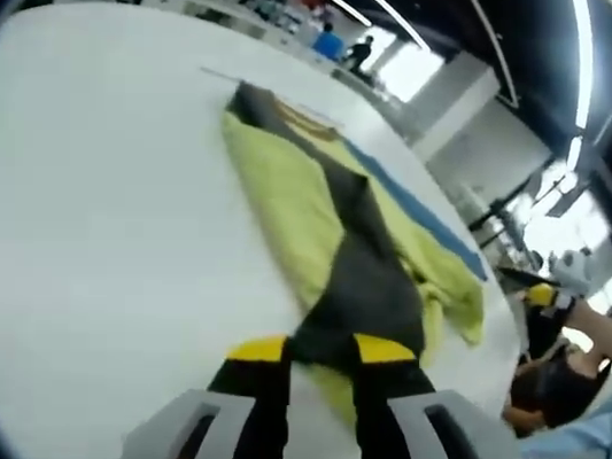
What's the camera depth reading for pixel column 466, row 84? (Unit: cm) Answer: 301.7 cm
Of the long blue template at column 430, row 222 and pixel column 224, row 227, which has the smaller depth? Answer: pixel column 224, row 227
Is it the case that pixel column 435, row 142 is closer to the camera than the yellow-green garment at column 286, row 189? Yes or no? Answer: no
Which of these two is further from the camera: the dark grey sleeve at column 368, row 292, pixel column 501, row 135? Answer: pixel column 501, row 135
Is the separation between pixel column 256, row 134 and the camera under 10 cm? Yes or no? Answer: no
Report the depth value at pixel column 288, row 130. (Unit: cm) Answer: 23.0 cm
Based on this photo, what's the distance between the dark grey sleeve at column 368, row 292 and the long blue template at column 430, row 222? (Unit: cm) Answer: 30.2 cm
